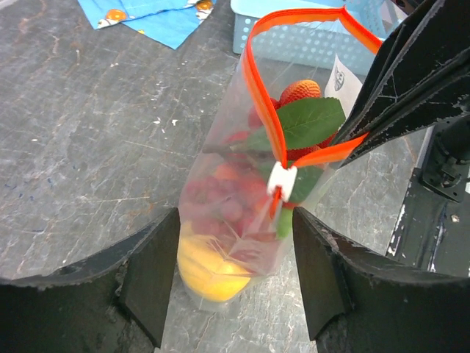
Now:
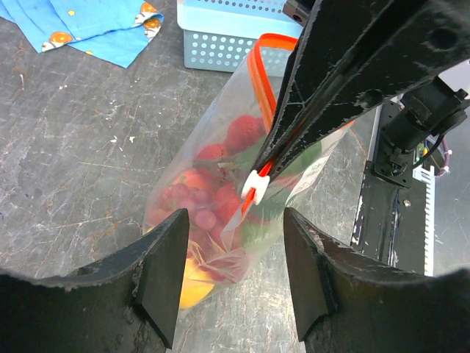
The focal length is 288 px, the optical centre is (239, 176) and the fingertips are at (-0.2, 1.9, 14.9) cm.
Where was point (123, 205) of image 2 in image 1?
[160, 187]
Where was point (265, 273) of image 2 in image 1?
[293, 272]
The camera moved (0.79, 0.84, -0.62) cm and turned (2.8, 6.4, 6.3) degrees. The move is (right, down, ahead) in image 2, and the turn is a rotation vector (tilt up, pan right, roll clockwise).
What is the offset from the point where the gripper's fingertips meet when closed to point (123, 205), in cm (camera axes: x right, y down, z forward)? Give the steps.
Match in image 1: (160, 187)
Lens distortion: small
Without the rotation = (160, 187) rotated by (-2.8, -6.4, -6.3) degrees = (126, 213)
Parallax in y = 213 - 205 = 8 px, too small to triangulate
Depth by eye ≈ 36.5 cm
Right of the camera ≈ -14.8 cm
Down from the camera ≈ 3.8 cm
Offset = (right, down, depth) - fingertips = (-14.8, 3.8, 36.5) - (-0.2, 1.9, 14.9) = (-14.6, 1.9, 21.6) cm
Between the fingers? no
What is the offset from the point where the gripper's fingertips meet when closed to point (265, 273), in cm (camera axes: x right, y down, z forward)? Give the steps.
Match in image 1: (293, 272)
Lens distortion: small
Without the rotation = (293, 272) rotated by (-2.8, -6.4, -6.3) degrees = (272, 281)
Parallax in y = 281 - 273 = 8 px, too small to triangulate
Depth by eye ≈ 36.1 cm
Right of the camera = (x - centre x) × depth / focal length = (265 - 239) × 36.1 / 288 = 3.3 cm
Down from the camera = (y - centre y) × depth / focal length = (273 - 176) × 36.1 / 288 = 12.2 cm
Offset = (right, down, depth) - fingertips = (3.3, 12.2, 36.1) - (-0.2, 1.9, 14.9) = (3.5, 10.3, 21.2) cm
Between the fingers? no
